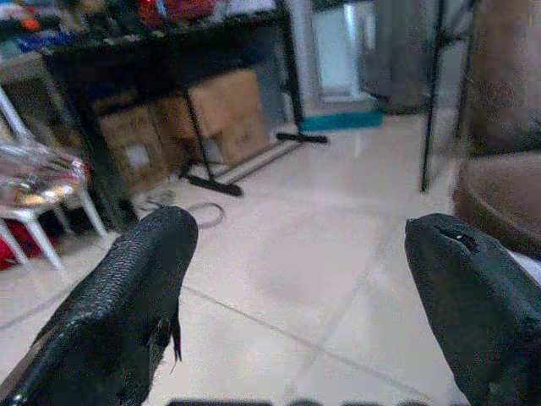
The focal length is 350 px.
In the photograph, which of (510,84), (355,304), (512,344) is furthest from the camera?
(355,304)

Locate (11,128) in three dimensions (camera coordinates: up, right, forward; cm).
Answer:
(31.5, -112.0, 145.6)

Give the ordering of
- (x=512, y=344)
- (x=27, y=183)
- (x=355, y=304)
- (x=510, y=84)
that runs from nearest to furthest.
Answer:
(x=512, y=344) < (x=510, y=84) < (x=355, y=304) < (x=27, y=183)

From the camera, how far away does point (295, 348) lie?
0.779 meters

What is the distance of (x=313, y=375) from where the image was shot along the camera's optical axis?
716 millimetres

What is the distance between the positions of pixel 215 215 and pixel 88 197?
475 mm

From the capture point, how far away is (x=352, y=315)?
0.826 metres

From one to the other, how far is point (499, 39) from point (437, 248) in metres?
0.627

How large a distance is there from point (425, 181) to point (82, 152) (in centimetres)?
122.0

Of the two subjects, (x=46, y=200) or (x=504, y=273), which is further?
(x=46, y=200)

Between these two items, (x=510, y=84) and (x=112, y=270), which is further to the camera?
(x=510, y=84)

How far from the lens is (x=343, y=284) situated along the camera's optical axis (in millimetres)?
914

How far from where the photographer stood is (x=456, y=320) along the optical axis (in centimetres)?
7.7

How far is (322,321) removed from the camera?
0.827m

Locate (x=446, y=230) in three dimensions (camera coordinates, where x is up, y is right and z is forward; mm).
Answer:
(-6, 40, 81)

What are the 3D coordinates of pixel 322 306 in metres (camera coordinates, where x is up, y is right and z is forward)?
(-0.259, 0.118, 0.867)

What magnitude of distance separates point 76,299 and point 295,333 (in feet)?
2.655

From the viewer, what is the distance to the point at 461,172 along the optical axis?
0.635 metres

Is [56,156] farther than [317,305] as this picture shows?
Yes

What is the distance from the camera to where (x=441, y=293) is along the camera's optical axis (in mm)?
82

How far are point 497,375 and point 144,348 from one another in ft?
0.223

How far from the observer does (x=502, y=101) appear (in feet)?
1.848

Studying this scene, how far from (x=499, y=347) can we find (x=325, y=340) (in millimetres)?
776
